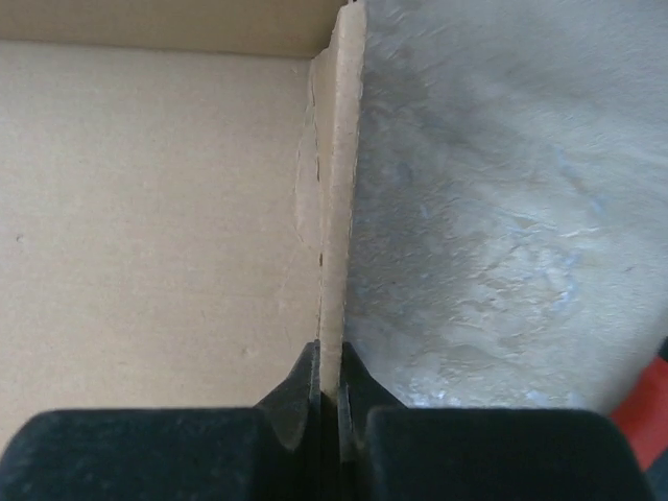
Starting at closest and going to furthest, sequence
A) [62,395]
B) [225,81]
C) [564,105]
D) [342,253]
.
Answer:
[342,253] → [564,105] → [225,81] → [62,395]

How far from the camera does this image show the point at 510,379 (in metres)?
0.150

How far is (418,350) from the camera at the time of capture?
156 millimetres

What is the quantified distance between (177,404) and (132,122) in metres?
0.103

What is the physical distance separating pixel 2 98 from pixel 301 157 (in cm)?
10.8

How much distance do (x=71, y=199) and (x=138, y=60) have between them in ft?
0.180

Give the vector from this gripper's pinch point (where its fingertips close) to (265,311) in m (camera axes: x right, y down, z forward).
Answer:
(-0.023, -0.006, 0.014)

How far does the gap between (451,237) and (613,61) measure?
0.218ft

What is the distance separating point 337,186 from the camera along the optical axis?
0.090 m

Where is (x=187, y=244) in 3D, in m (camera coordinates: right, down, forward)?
(-0.052, -0.002, 0.161)

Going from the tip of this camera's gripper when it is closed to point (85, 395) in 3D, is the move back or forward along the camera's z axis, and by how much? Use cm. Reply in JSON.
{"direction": "forward", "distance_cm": 2.4}

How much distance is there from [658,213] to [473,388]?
78 millimetres

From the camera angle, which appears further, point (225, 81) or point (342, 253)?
point (225, 81)

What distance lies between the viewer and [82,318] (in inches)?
6.62

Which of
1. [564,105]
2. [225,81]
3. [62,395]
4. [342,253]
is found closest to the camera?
[342,253]

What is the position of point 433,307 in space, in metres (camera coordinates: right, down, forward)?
(0.034, 0.019, 0.152)

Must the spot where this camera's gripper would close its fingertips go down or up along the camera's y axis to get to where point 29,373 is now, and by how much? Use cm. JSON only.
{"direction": "down", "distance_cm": 1.9}

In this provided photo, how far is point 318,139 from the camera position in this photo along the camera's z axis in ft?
0.453

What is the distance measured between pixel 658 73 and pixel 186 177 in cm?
14.7

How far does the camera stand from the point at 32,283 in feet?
0.551

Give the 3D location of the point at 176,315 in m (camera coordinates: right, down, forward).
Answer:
(-0.057, 0.024, 0.165)

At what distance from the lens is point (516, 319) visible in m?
0.146

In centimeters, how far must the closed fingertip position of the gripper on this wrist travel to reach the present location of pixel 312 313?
1.5

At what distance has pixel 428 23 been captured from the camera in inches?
5.34

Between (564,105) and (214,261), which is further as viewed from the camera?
(214,261)

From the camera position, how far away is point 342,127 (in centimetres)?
8.8

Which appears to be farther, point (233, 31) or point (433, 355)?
point (433, 355)
